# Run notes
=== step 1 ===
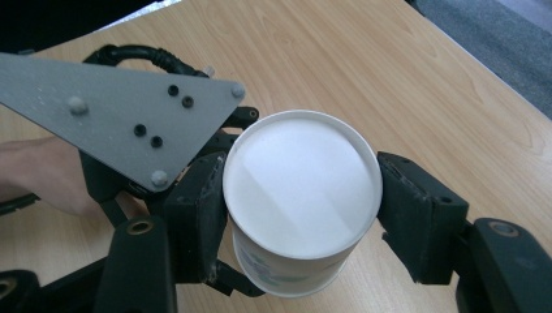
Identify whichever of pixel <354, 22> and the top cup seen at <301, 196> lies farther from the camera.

Pixel <354, 22> is the more distant one.

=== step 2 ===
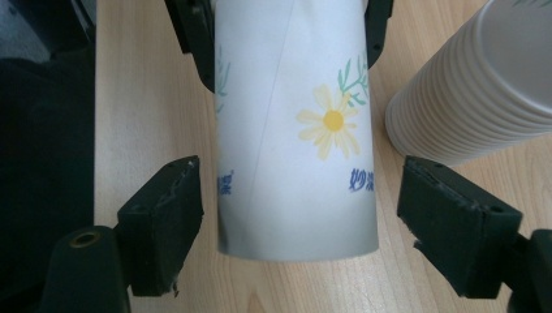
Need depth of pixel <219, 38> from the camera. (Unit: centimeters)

8.6 cm from the camera.

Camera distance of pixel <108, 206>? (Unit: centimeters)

Somewhere near 19.6 cm.

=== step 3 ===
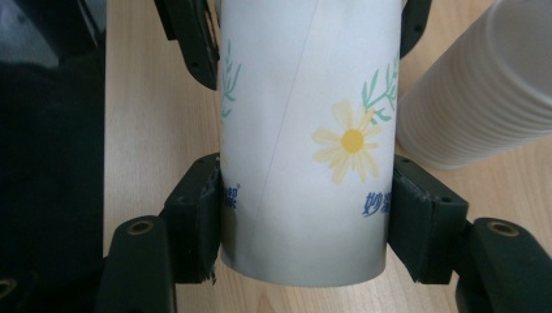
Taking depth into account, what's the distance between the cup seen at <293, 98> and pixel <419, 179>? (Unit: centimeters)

My estimate is 4.4 cm.

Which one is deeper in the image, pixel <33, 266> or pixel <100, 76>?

Pixel <100, 76> is further away.

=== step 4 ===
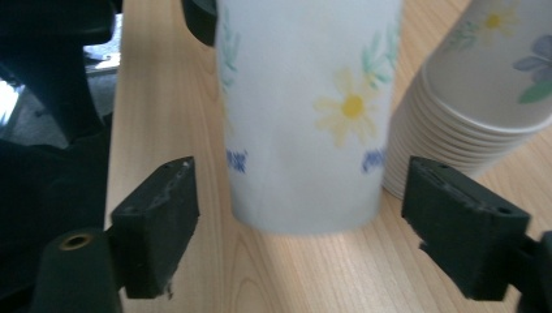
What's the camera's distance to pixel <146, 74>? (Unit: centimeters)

Approximately 30.4 cm.

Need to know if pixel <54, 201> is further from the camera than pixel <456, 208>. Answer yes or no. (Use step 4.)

yes

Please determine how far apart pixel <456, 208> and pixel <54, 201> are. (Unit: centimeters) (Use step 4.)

Estimated: 33.7 cm.

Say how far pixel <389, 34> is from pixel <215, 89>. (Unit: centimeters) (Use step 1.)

Estimated: 36.2 cm.

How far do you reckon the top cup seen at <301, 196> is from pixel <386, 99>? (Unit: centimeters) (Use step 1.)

My estimate is 29.8 cm.

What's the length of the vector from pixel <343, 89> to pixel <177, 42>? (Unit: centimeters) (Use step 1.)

Around 24.5 cm, point to point.

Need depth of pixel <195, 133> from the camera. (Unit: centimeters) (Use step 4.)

Roughly 26.2 cm.

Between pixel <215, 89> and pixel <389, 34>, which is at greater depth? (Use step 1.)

Pixel <389, 34> is the more distant one.

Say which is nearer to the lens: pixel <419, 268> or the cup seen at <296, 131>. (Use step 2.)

The cup seen at <296, 131>, by the look of it.

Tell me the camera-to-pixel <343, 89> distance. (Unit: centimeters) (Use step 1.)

35.6 cm, roughly.

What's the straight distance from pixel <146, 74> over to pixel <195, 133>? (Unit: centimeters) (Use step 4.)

roughly 10.2 cm

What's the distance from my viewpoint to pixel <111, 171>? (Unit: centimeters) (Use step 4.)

Maybe 24.2 cm.

